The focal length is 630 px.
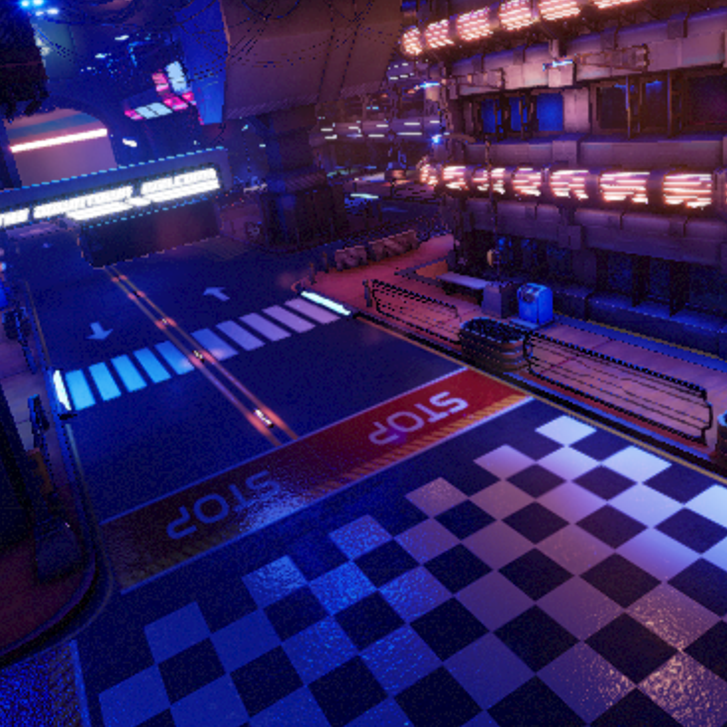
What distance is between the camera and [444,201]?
24.2 metres

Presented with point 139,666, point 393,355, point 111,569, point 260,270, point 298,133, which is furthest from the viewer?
point 298,133

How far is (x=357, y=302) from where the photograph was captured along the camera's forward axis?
24793mm

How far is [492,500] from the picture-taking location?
13027 millimetres

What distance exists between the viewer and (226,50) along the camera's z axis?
28.8 metres

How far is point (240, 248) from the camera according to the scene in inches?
1504

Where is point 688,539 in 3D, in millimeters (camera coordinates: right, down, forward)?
(5449, 2898, 11340)

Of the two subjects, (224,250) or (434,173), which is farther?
(224,250)

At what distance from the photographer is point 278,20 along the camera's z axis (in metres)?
26.9

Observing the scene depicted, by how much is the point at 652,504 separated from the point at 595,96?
11193 millimetres

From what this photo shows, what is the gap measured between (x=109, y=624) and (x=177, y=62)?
32.8m

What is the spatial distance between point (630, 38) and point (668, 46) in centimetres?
104

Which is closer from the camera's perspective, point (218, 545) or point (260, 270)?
point (218, 545)

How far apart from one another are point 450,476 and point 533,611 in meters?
3.85

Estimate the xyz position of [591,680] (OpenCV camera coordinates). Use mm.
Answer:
(3069, 4248, 9282)

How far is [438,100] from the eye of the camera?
70.6 feet

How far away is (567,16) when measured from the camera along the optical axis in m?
15.8

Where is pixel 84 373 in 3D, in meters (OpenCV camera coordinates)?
(-10.26, 0.27, 22.87)

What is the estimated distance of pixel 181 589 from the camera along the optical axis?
12023mm

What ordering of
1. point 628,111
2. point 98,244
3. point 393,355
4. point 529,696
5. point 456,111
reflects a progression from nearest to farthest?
point 529,696
point 98,244
point 628,111
point 393,355
point 456,111

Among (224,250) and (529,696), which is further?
(224,250)

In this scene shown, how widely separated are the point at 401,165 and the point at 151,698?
52.1 metres

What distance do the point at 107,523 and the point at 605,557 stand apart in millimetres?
10163
